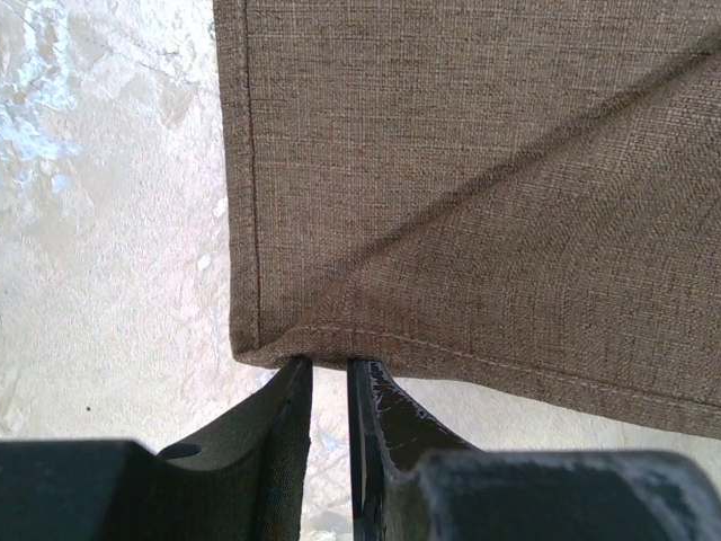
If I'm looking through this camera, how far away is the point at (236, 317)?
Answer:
170 mm
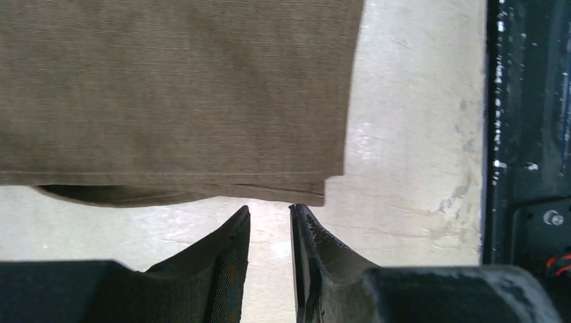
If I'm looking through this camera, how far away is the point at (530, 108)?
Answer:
235 mm
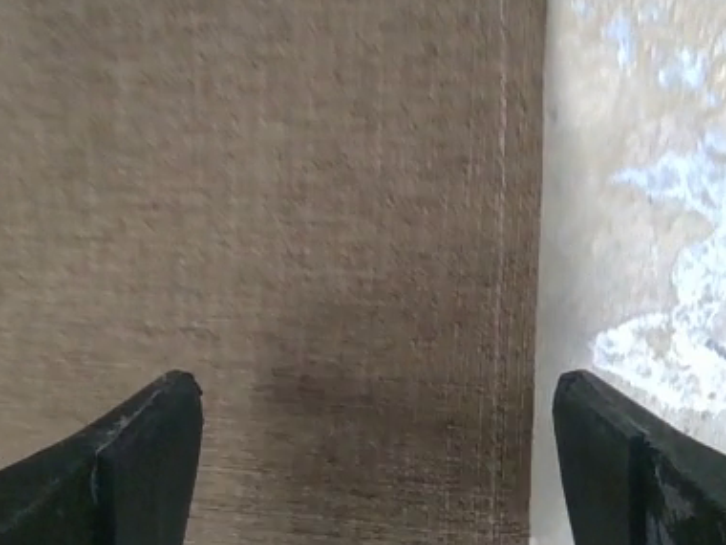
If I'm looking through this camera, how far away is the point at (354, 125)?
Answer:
171 mm
